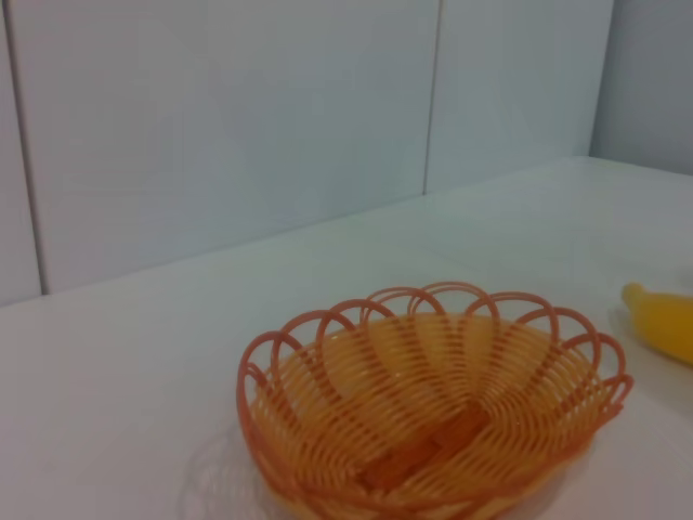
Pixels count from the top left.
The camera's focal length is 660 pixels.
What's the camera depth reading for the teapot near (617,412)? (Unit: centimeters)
not in the image

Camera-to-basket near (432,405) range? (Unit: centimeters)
30.9

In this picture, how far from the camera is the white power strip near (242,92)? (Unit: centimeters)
no white power strip in view

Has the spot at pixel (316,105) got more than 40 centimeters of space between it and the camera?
yes

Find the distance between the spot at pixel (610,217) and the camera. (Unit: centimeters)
63.3

